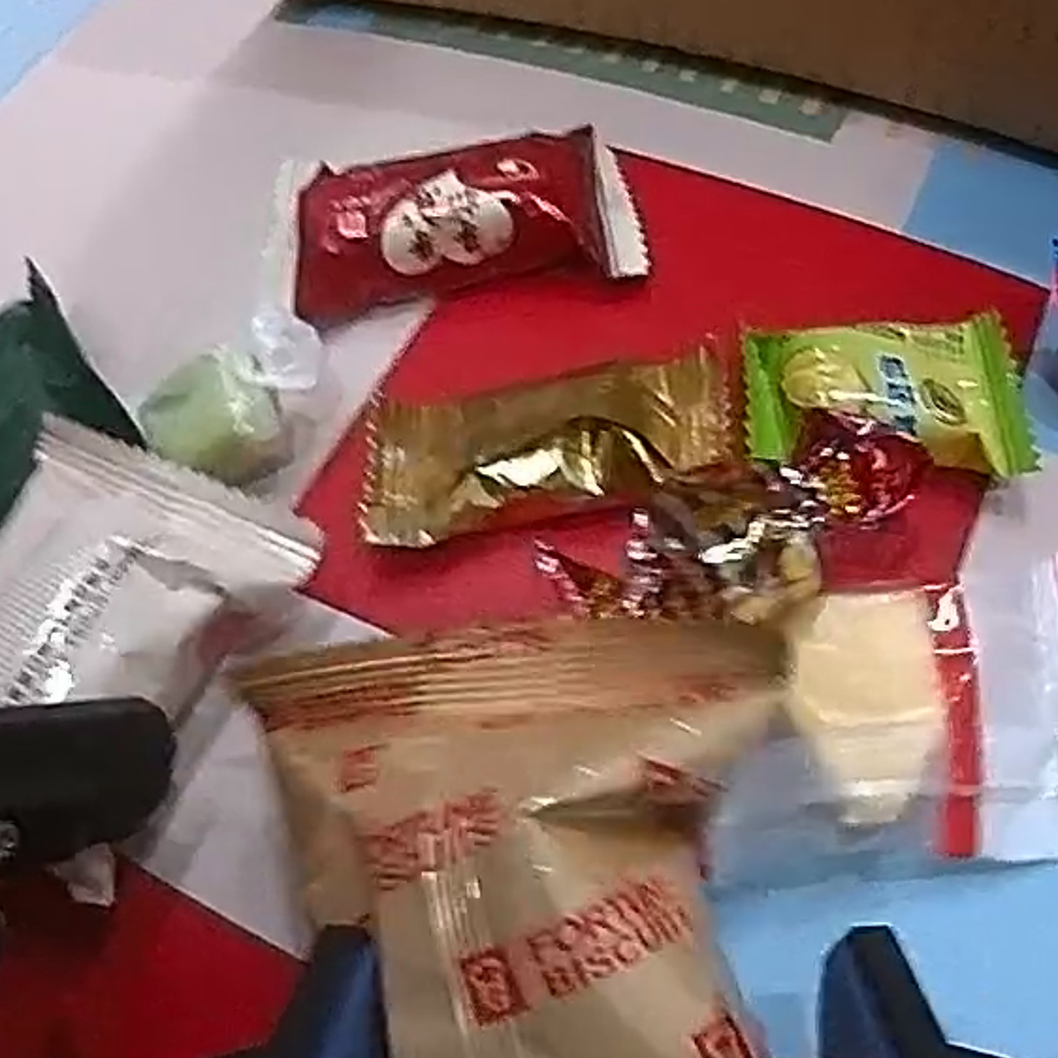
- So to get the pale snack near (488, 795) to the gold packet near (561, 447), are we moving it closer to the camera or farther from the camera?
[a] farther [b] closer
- [a] farther
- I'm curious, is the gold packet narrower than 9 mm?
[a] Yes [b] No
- [b] No
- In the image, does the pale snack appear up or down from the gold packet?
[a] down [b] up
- [a] down
